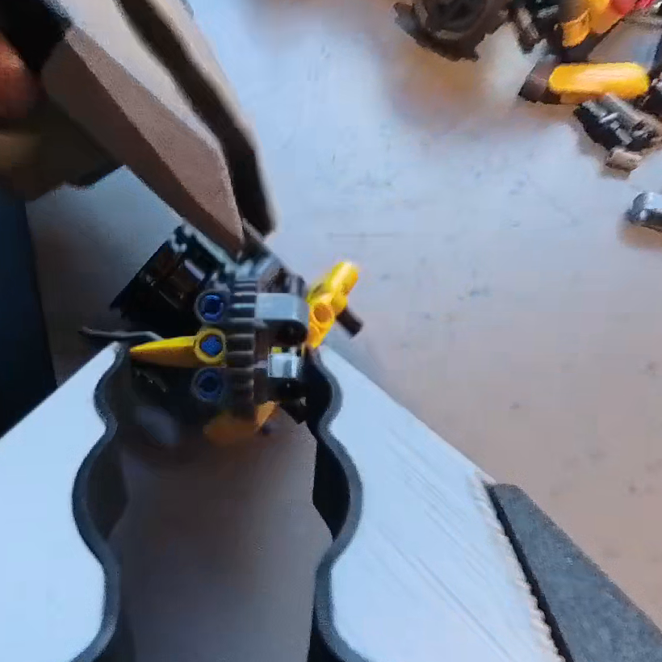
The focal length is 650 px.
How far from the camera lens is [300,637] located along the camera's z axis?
0.156m

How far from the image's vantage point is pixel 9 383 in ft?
0.590

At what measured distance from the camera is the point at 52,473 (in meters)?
0.089

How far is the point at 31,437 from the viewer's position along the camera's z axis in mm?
96

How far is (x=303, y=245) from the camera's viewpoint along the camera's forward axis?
0.719ft

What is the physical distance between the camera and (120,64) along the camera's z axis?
0.151m

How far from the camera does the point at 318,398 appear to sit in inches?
5.00
